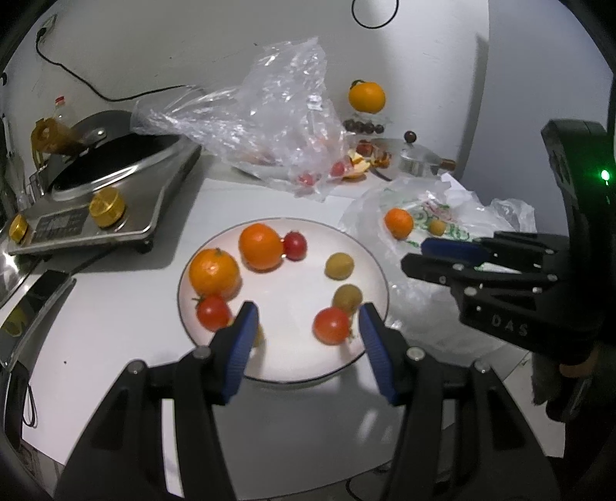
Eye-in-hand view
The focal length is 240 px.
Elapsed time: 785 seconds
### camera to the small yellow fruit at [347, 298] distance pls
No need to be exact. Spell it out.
nineteen centimetres

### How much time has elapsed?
The elapsed time is 785 seconds.

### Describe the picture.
Black gripper fingers are in front of a round dish of oranges, tomatoes and other small fruit on a white table, with plastic bags, cookware and another black gripper nearby.

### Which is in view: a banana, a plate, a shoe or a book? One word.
Plate

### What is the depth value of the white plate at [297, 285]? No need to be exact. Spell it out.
twenty-two centimetres

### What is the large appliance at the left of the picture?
It is a cooktop with gold-coloured knobs and a dark pan on it.

